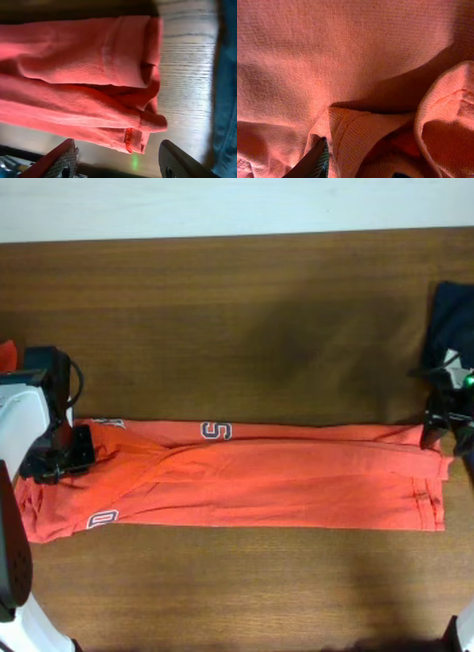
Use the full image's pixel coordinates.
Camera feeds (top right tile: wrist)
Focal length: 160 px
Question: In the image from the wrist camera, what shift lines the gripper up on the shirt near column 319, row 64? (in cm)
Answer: 1.7 left, 4.7 up

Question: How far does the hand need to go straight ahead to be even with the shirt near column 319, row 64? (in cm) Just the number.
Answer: 1.1

